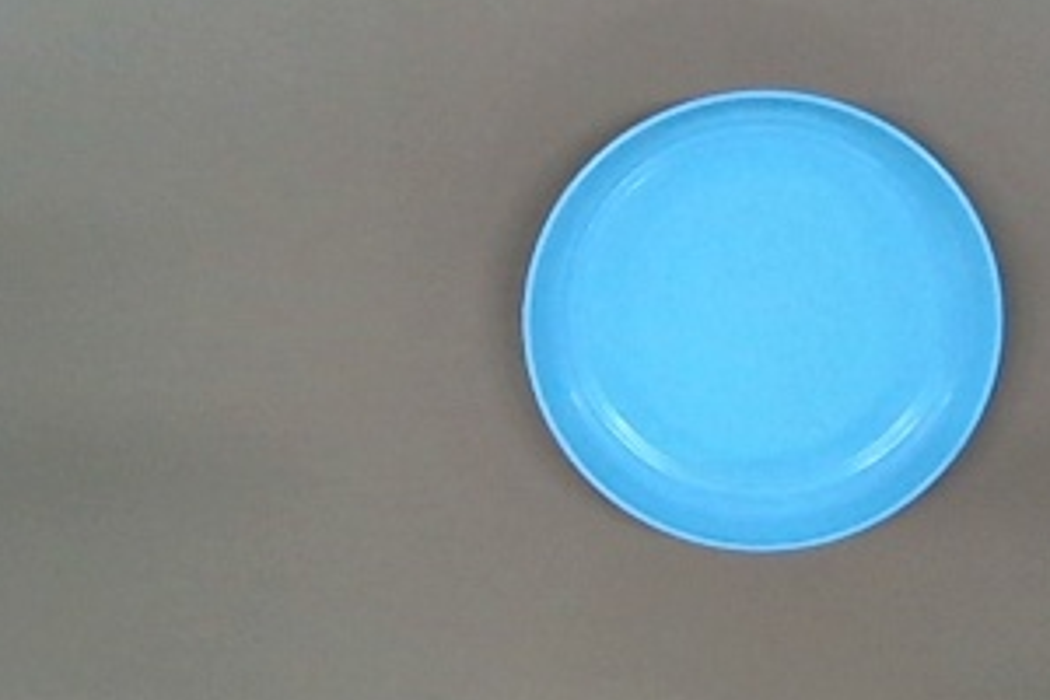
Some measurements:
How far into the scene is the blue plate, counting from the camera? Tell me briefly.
Approximately 58 centimetres.
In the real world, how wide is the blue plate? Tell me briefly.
Looks like 20 centimetres.
